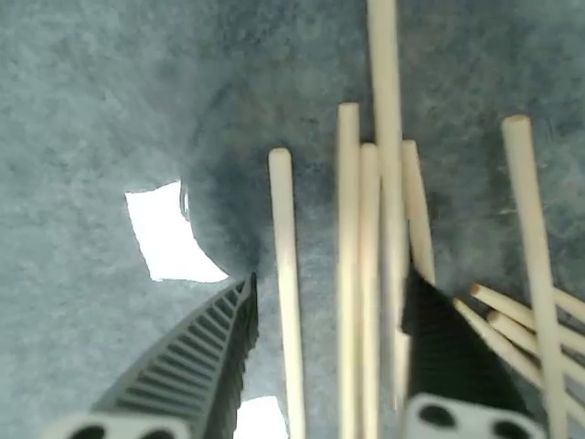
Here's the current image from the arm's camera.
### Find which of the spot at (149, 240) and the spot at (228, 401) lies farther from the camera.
spot at (149, 240)

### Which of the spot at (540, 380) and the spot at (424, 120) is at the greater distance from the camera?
spot at (540, 380)

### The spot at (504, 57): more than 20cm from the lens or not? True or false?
False

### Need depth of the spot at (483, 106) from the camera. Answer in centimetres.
10.5

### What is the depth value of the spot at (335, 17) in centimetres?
9.4

